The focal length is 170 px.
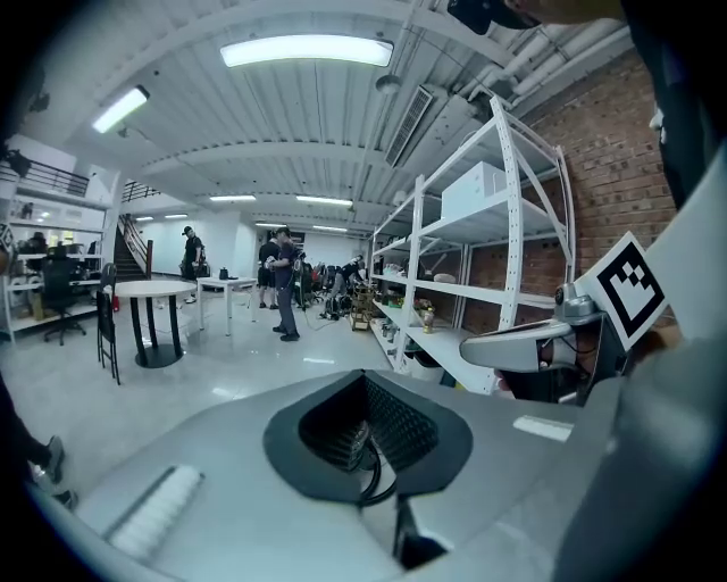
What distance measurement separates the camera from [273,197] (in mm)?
3958

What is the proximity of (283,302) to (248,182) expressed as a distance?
3.135 metres

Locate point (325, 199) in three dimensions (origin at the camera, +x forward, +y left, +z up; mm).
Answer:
(3393, 801, 1896)

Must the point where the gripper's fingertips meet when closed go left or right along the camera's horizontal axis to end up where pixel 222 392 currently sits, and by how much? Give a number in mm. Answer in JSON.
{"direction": "left", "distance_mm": 1124}

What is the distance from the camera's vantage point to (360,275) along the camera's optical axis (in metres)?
4.803

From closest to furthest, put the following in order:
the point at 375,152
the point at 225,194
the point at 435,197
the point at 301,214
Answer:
the point at 435,197, the point at 375,152, the point at 225,194, the point at 301,214

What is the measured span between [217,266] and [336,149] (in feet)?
16.449

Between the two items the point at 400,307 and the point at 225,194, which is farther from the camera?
the point at 225,194

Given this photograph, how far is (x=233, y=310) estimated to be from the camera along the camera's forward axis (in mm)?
3062

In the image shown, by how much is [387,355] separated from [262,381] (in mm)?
1286

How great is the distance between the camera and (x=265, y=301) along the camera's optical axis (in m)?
3.896

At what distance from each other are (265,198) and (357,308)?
3.864m

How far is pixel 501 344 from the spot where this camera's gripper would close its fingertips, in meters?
0.106

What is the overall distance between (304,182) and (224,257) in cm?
357.6

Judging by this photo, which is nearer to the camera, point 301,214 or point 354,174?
point 354,174

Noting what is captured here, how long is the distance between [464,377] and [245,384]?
1.613 m

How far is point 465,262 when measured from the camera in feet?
5.081

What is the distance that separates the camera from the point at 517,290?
1.638 feet

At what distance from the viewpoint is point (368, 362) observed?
1.939 metres

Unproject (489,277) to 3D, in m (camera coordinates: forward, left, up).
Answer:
(1.314, -1.109, 0.089)

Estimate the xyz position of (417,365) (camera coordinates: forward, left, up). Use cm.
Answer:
(113.7, -39.0, -55.5)

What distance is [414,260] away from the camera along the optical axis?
1.444 m

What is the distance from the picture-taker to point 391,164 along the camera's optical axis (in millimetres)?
2080

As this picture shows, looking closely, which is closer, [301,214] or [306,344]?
[306,344]

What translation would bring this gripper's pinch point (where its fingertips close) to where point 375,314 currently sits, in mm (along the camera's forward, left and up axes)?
(3148, -231, -452)

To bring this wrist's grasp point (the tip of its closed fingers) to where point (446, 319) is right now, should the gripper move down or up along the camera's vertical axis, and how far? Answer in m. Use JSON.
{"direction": "down", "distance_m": 0.308}

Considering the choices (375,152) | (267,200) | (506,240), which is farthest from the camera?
(267,200)
